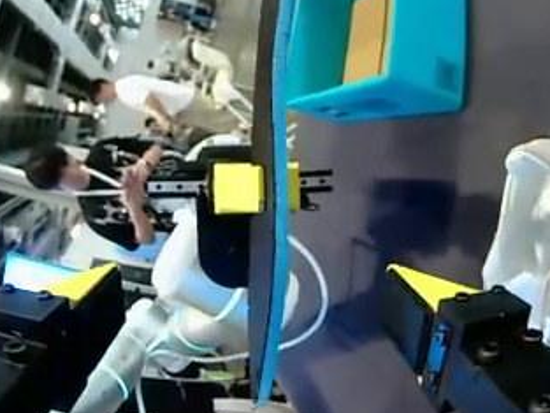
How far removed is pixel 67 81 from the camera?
6346 mm

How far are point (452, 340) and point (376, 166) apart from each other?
0.589 meters

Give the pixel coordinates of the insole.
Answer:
(278,129)

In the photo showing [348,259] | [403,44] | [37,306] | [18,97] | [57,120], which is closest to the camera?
[37,306]

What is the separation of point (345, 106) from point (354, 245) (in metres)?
0.252

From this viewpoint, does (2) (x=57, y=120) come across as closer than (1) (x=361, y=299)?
No

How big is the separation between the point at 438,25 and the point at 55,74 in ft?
24.945

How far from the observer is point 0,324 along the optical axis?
0.065 m

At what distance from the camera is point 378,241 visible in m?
0.608

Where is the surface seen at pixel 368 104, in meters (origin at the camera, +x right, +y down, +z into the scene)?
(0.145, -0.153, 0.543)

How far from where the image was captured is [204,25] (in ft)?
20.229

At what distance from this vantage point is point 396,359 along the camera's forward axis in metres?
0.511

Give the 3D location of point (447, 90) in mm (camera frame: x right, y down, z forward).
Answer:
(232, -144, 437)

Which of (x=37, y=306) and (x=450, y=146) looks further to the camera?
(x=450, y=146)

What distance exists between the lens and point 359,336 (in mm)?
608

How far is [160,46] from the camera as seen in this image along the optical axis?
20.607 ft

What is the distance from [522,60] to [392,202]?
0.305 meters

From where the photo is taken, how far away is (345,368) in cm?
62.4
